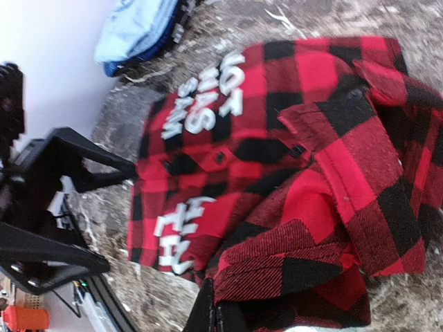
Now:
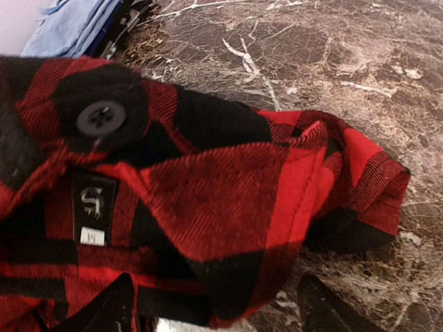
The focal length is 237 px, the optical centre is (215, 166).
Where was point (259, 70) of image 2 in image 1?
[293, 25]
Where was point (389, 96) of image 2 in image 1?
[377, 27]
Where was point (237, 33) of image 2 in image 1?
[275, 5]
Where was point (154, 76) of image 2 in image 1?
[223, 41]
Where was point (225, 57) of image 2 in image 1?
[270, 21]
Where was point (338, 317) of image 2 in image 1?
on the gripper
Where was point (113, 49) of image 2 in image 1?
[180, 29]
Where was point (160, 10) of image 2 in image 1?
out of view
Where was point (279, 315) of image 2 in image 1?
hidden
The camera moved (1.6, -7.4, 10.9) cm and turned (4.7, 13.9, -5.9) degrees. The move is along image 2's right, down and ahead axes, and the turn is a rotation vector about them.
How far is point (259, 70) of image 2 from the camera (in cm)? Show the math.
Same point in image 1: (293, 25)
Lens distortion: too large to triangulate
Estimated depth ~ 19.7 cm
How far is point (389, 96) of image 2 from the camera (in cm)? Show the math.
Same point in image 1: (377, 27)
Lens distortion: too large to triangulate
Estimated depth ~ 14.0 cm
